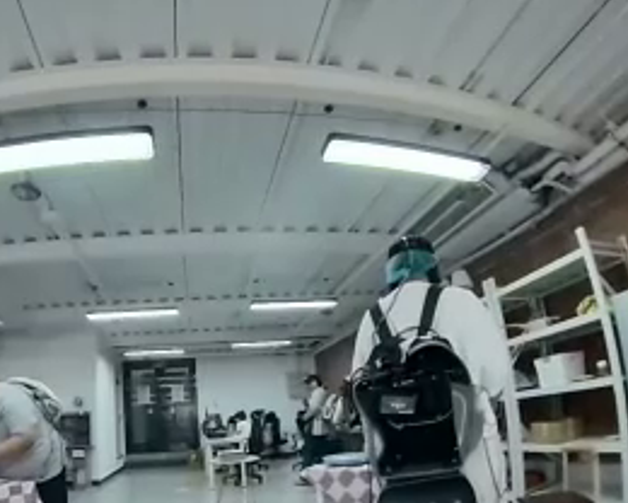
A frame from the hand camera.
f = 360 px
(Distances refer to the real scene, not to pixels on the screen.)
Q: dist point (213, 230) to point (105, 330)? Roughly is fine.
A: About 2.6 m
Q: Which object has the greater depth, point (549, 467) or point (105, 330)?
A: Point (105, 330)
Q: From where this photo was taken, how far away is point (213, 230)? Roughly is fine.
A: About 3.6 m
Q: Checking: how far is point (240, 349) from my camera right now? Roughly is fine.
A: About 5.2 m
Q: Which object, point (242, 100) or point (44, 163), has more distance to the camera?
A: Point (242, 100)
